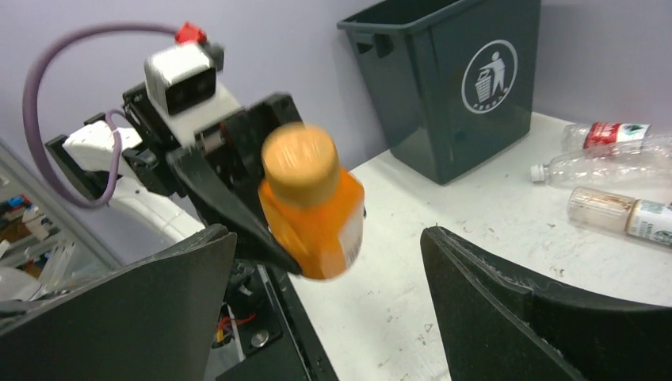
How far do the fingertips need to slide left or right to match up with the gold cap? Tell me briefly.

It comes to 0.014 m to the left.

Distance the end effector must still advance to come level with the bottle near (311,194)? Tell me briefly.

0.030 m.

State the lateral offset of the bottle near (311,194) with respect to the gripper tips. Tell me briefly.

Looks like 0.008 m to the left.

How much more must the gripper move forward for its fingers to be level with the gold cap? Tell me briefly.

Looks like 0.045 m.

